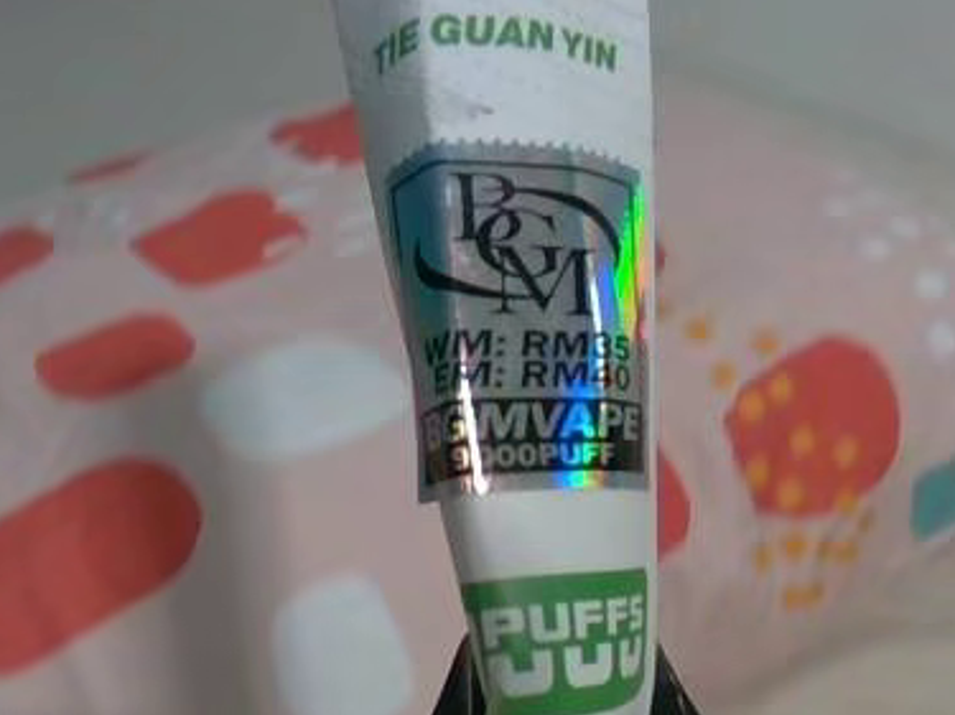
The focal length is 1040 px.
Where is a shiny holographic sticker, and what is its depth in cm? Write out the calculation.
Location: (520, 240)
Endpoints: (514, 146), (535, 487)
Size in pixels = √((535 − 514)² + (487 − 146)²) = 342 px
Physical size ≈ 2.5 cm
Distance from the camera = focal length × physical size ÷ size in pixels = 1040 × 2.5 ÷ 342 = 7.6 cm
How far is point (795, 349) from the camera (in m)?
0.353
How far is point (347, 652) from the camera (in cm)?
28.1
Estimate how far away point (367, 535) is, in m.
0.293
